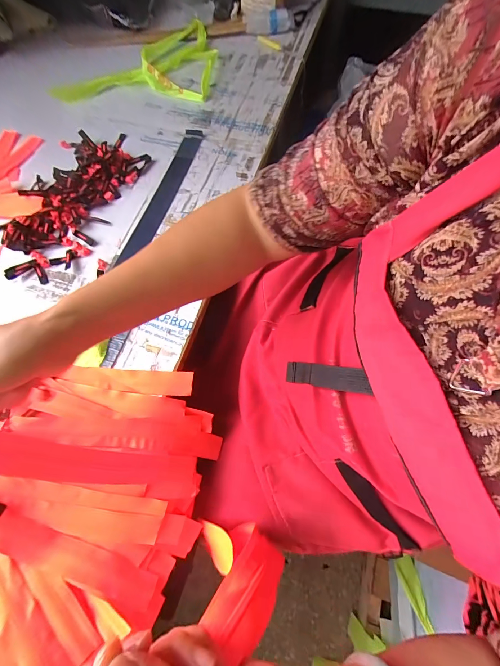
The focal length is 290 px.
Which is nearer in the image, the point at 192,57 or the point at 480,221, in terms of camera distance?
the point at 480,221

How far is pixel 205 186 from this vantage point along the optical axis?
0.540 m

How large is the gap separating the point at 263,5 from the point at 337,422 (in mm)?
1006

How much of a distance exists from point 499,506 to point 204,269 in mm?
285

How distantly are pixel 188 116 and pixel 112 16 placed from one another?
35.6 centimetres

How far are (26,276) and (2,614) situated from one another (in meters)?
0.436

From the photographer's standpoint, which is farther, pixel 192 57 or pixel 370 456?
pixel 192 57

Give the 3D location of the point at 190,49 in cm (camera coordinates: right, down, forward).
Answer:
(-13.7, -64.6, 65.6)

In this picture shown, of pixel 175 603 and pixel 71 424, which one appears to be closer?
pixel 71 424

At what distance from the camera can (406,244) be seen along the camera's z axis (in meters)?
0.191

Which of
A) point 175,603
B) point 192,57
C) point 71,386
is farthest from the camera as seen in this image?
point 175,603

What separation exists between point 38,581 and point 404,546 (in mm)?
403

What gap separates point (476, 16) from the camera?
0.457 feet

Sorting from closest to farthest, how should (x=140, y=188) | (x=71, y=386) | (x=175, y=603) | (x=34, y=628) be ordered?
1. (x=34, y=628)
2. (x=71, y=386)
3. (x=140, y=188)
4. (x=175, y=603)

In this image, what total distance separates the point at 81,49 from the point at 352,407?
101.0cm

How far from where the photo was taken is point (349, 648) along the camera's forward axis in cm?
84.9

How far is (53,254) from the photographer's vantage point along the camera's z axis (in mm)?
487

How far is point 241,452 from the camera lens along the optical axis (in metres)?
0.413

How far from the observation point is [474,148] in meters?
0.154

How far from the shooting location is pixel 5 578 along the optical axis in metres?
0.292

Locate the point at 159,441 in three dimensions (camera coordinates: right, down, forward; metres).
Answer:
(-0.117, 0.140, 0.371)

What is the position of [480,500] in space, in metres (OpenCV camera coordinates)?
(0.144, 0.105, 0.180)

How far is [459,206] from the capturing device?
0.528 ft
